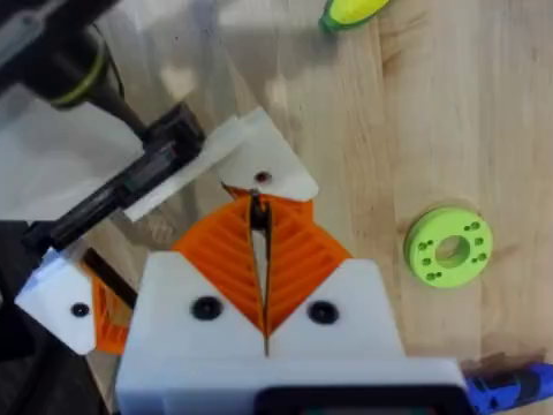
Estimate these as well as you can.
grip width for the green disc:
87 mm
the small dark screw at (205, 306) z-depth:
139 mm
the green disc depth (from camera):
453 mm
